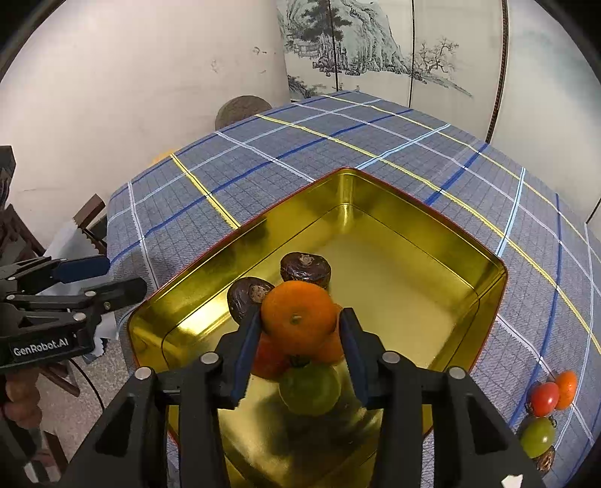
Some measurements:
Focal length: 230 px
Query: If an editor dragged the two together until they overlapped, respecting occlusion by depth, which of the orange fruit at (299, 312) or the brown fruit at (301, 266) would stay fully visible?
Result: the orange fruit
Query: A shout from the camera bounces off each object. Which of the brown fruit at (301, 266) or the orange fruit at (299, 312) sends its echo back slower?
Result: the brown fruit
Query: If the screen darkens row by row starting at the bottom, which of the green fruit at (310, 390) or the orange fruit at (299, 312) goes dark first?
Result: the green fruit
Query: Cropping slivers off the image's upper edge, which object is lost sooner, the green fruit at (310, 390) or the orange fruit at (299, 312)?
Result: the orange fruit
